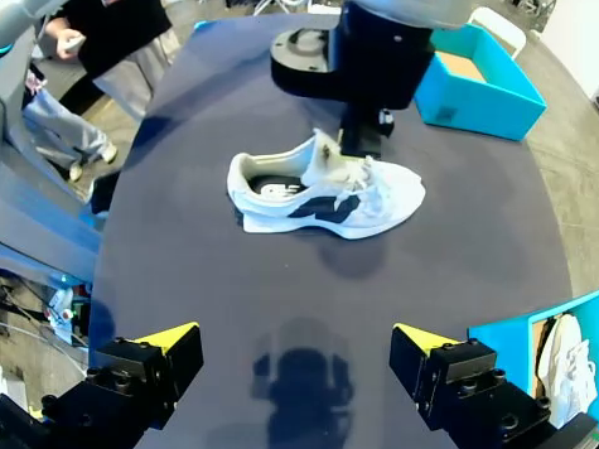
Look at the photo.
Q: what depth is the shoe at (324,194) at
A: About 0.332 metres
Q: How far off is the point at (323,201) from whoever took this picture?
A: About 0.340 metres
Q: The point at (154,276) — depth?
A: About 0.381 metres
Q: Range to the point at (216,439)?
A: About 0.280 metres
Q: The point at (325,73) or the point at (430,179): which one is farther away from the camera?
A: The point at (430,179)
Q: Out of the point at (473,35) and the point at (134,179), which is closer in?
A: The point at (134,179)
